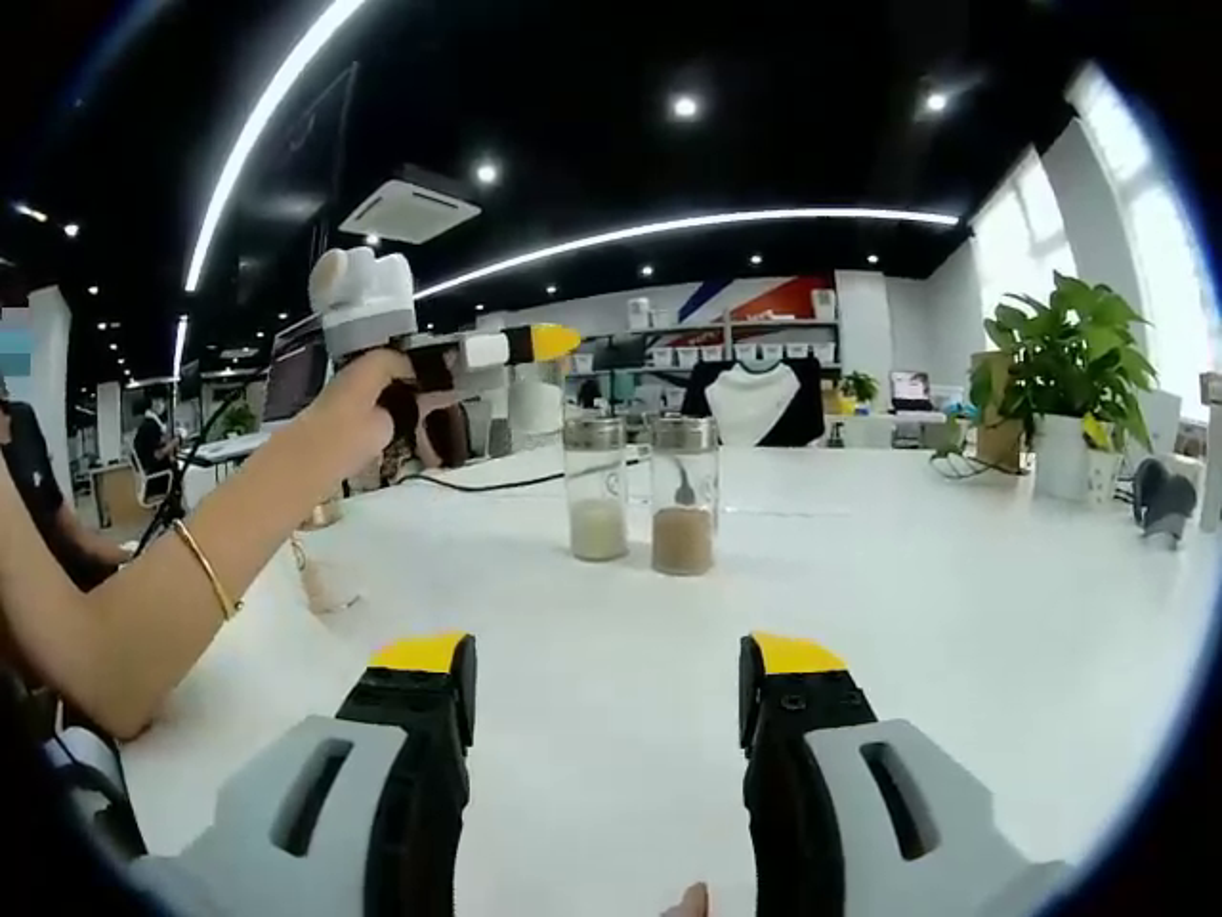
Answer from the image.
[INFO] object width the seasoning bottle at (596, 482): 5.1 cm
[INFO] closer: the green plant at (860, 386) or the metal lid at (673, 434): The metal lid
